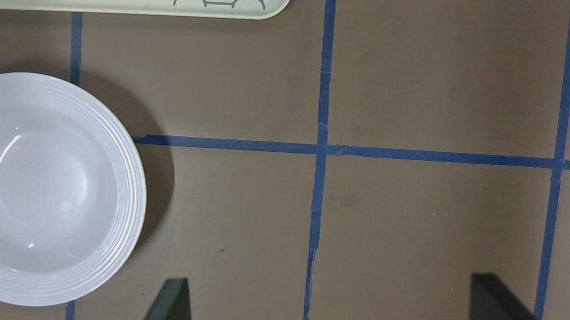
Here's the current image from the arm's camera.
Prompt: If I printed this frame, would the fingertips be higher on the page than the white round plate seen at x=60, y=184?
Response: No

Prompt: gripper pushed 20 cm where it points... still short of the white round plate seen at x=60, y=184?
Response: Yes

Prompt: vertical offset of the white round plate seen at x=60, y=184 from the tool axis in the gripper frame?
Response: Down by 3.2 cm

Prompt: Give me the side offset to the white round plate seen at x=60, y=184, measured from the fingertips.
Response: Left by 24.2 cm

